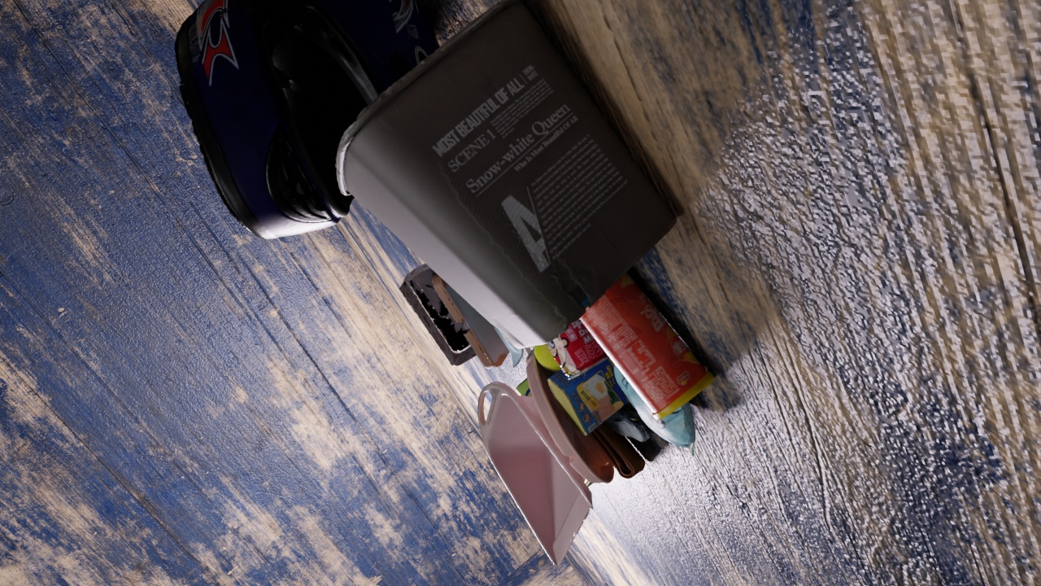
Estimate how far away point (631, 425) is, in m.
1.037
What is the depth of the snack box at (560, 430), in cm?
137.4
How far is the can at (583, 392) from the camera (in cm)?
100.3
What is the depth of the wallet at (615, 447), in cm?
111.2
